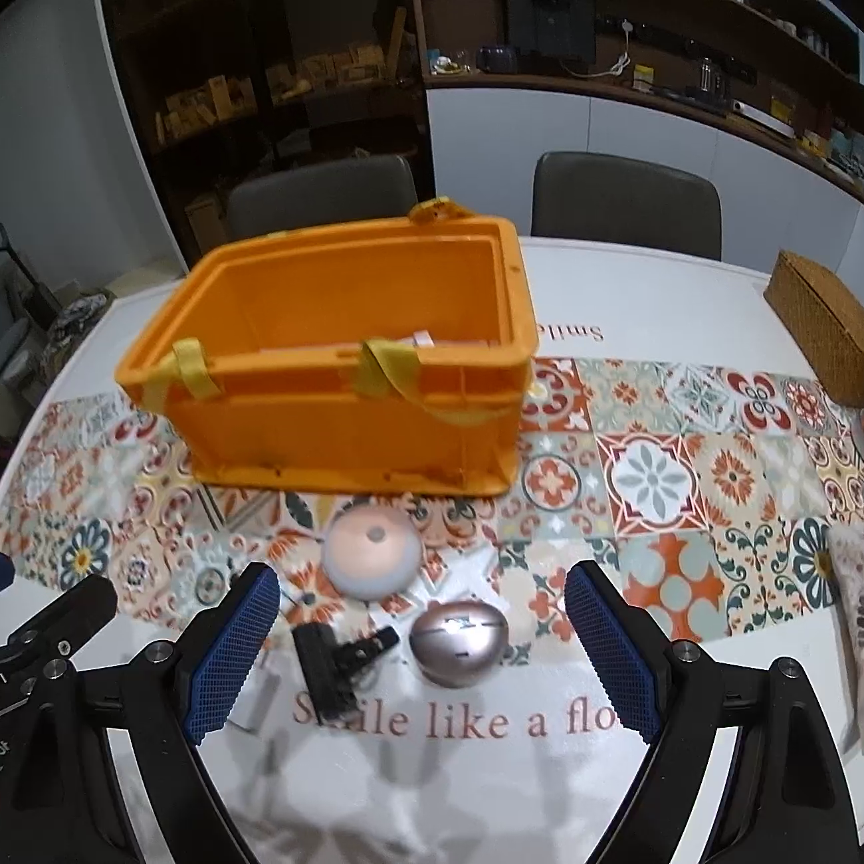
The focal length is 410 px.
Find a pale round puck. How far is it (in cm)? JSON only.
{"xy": [373, 547], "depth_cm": 27.1}
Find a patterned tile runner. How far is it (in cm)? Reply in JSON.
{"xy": [705, 484], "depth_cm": 30.3}
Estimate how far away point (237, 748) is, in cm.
22.1
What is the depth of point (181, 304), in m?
0.30
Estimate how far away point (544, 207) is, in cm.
55.7
